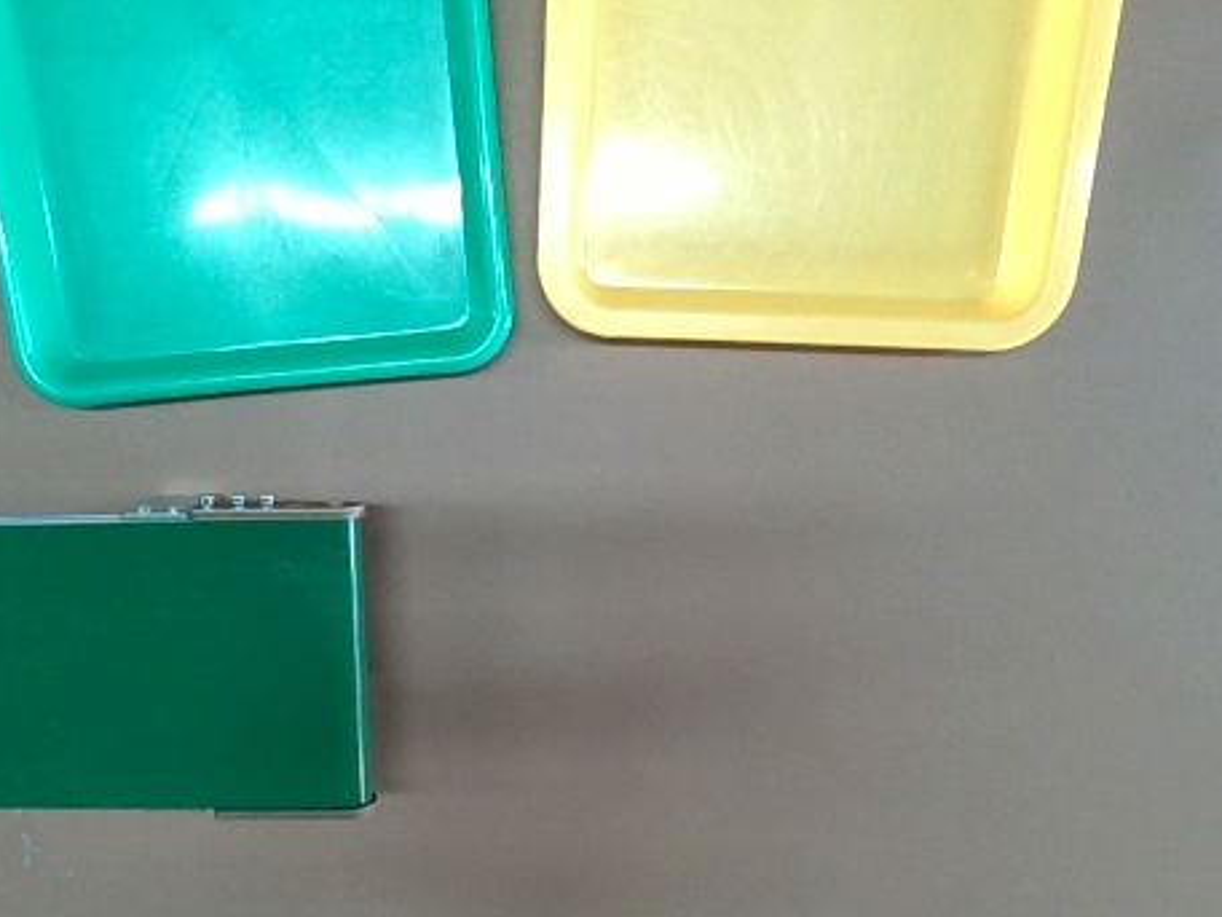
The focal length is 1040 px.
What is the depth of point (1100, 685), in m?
0.585
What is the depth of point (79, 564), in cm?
50.0
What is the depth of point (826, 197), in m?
0.521
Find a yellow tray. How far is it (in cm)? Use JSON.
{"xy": [805, 148], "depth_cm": 51.5}
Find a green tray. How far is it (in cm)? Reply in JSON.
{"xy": [239, 154], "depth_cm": 51.7}
